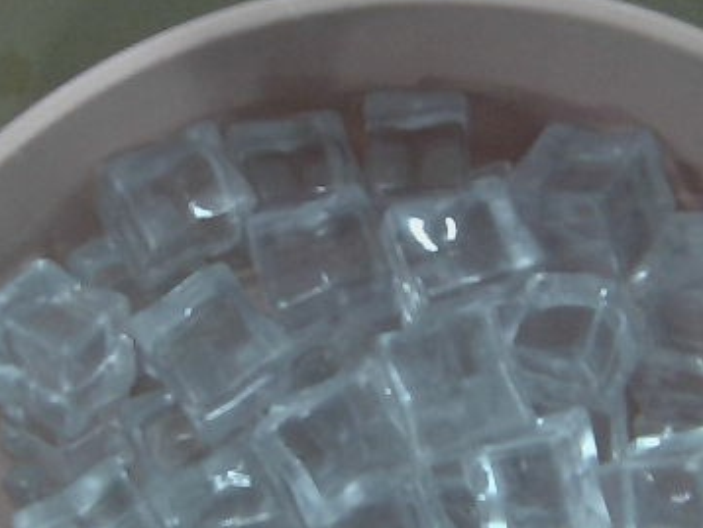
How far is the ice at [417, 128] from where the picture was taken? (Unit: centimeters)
17.2

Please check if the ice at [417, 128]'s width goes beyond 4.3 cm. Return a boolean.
false

